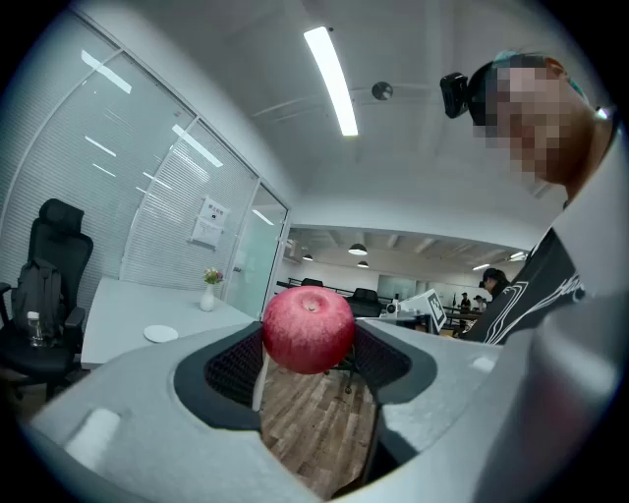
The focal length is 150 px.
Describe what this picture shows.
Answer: A gripper holds a red, apple-like fruit in a bright office with a white table, a black chair with a backpack on it, glass partitions, and a person wearing a head-mounted device at the right.
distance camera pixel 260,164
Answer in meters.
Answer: Approx. 1.99 meters
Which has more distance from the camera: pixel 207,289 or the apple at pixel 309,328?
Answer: Pixel 207,289
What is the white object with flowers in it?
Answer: It is a small vase.
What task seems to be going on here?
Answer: The gripper seems to be picking up or carrying a red fruit that looks like an apple.
